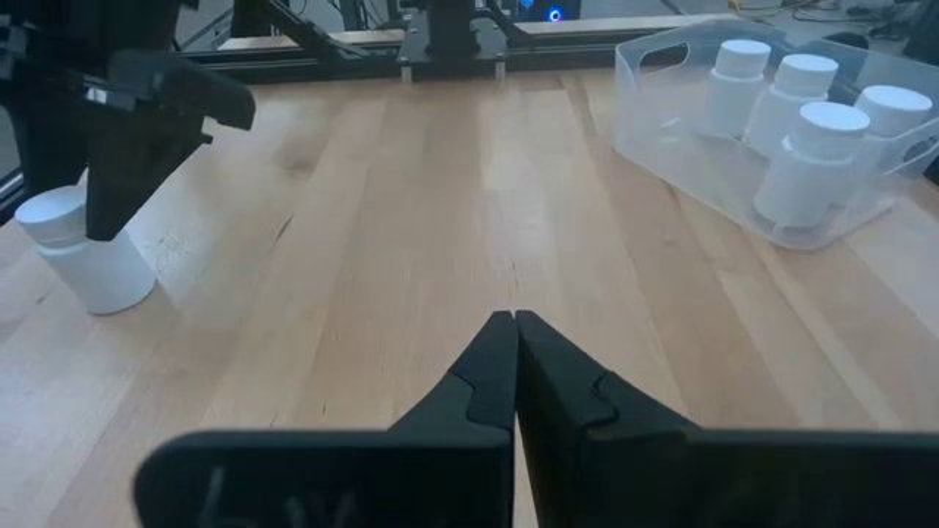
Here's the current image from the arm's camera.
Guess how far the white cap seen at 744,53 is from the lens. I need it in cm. 36.5
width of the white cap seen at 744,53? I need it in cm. 3.5
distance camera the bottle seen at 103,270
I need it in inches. 10.9
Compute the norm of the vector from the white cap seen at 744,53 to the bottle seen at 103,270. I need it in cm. 46.2
